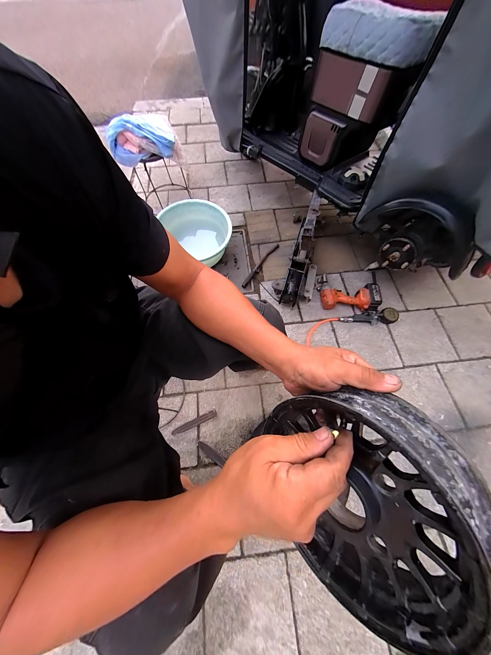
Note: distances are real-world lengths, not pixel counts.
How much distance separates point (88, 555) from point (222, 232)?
3.859 feet

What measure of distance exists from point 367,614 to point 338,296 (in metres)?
0.90

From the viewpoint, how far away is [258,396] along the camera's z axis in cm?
83.1

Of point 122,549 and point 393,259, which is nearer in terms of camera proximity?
point 122,549

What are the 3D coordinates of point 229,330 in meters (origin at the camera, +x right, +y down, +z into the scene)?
(-0.025, 0.005, 0.331)

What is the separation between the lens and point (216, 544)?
0.21 metres

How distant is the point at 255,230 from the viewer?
117.0 centimetres

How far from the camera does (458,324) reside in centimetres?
92.6

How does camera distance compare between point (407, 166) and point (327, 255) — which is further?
point (327, 255)

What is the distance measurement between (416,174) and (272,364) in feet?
2.67

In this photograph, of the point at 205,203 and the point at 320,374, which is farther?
the point at 205,203

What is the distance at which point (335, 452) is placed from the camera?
7.82 inches

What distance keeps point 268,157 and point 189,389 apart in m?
1.17

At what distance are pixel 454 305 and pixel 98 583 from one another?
54.16 inches

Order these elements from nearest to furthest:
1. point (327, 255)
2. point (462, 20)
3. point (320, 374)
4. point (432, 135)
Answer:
point (320, 374), point (462, 20), point (432, 135), point (327, 255)

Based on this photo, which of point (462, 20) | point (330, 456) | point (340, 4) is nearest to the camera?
point (330, 456)

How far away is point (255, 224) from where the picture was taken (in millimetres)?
1183

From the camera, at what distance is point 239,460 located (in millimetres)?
219

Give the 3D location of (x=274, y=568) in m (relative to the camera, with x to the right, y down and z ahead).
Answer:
(0.088, 0.720, 0.627)

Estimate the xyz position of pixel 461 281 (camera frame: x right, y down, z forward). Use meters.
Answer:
(1.035, -0.221, 1.007)

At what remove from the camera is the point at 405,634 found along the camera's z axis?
0.600ft

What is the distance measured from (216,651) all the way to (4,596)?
75.6 centimetres

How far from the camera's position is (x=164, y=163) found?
50.67 inches
